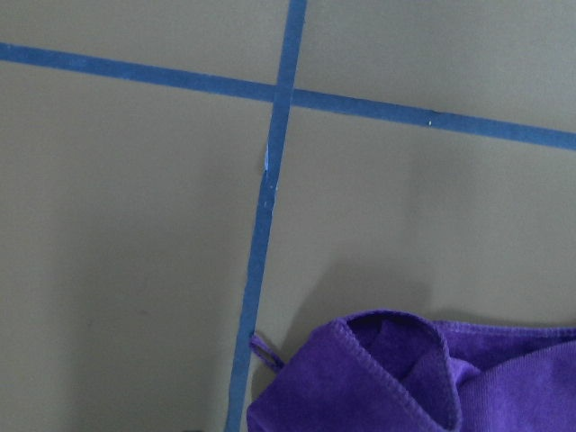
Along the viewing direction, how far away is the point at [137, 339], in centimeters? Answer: Around 25.1 centimeters.
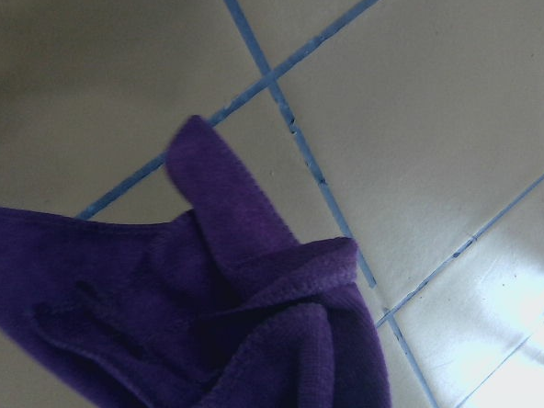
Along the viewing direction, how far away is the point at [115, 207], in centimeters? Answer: Around 36.3 centimeters.
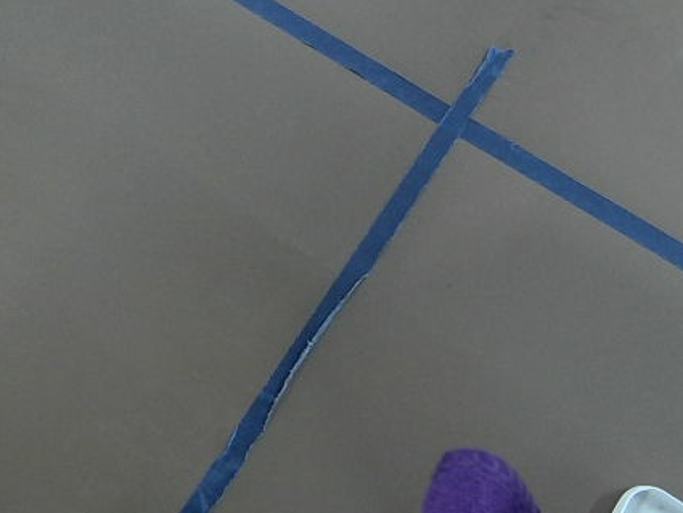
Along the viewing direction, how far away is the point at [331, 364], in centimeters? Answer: Around 29.6 centimeters.
